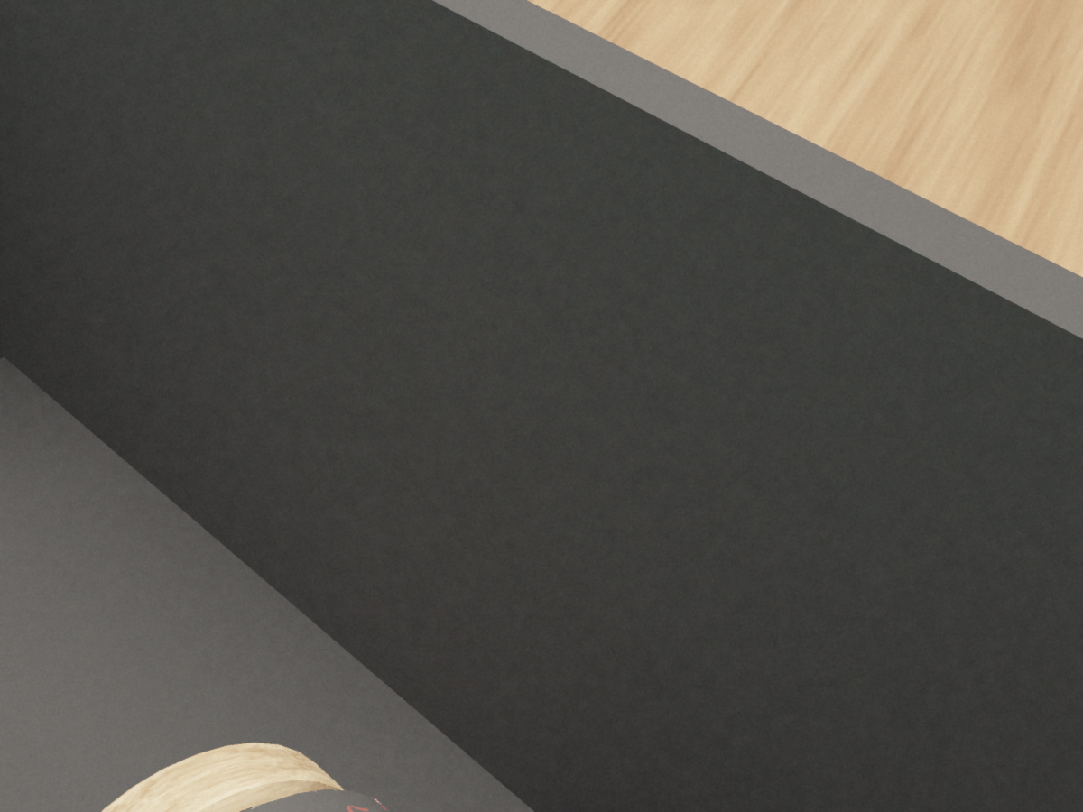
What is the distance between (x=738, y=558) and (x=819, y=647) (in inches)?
0.72

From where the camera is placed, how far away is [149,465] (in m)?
0.493

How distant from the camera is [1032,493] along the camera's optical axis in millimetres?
266

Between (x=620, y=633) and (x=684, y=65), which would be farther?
(x=684, y=65)

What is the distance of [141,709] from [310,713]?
35 millimetres

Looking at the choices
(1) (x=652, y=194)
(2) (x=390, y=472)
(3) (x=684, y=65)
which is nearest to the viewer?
(1) (x=652, y=194)

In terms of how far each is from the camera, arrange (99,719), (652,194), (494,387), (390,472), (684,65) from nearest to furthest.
(652,194)
(494,387)
(390,472)
(99,719)
(684,65)

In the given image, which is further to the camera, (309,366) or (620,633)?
(309,366)

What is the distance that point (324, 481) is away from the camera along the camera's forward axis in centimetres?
42.3

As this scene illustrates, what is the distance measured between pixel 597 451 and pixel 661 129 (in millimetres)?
66

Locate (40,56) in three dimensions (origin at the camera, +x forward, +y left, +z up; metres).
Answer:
(0.444, 0.106, 0.074)

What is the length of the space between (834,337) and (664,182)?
3.5cm

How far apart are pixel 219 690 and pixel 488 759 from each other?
0.062 meters

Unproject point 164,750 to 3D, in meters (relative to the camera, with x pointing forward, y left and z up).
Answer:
(0.427, 0.076, -0.070)

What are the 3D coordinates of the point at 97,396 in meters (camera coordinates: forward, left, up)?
(0.500, 0.105, 0.002)

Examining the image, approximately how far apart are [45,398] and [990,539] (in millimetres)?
309

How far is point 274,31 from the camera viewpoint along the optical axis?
36.4 cm

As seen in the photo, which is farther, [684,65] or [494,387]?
[684,65]

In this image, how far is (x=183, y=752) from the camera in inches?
16.79

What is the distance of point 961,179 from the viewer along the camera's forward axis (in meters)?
0.605

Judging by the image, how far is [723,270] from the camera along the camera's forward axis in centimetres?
29.5

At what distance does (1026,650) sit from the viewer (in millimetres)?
279

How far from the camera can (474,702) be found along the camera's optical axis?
16.24 inches
